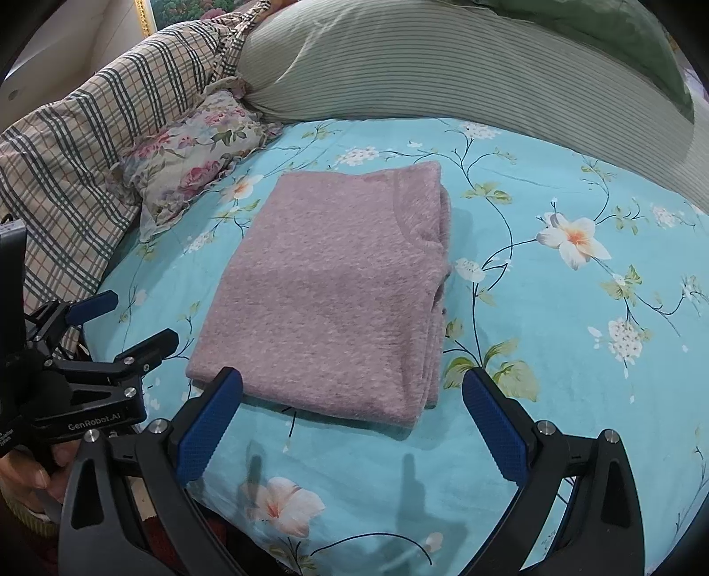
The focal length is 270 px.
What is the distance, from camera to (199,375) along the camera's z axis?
0.694 ft

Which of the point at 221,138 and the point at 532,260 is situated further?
the point at 221,138

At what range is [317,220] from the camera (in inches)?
11.67

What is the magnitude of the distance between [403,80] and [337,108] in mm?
174

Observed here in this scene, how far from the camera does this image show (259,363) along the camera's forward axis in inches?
8.15

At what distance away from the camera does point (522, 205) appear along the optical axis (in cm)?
31.7

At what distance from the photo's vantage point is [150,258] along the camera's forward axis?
0.404m

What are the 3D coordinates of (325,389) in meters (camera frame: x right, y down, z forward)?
(-0.020, 0.071, 0.188)

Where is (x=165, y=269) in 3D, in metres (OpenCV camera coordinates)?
(-0.307, -0.037, 0.369)

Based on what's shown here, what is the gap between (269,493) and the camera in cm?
15.9

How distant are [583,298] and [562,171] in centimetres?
27.4

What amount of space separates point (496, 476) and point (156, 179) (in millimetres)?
713

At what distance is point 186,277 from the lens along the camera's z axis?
13.51 inches

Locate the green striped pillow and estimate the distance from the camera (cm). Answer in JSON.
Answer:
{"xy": [420, 66], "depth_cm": 39.2}

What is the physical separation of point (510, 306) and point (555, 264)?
94mm

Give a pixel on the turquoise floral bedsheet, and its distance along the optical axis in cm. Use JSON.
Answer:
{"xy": [553, 355], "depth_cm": 18.4}

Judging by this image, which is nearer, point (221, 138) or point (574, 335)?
point (574, 335)

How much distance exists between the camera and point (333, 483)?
0.529ft

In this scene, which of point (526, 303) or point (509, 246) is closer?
point (526, 303)
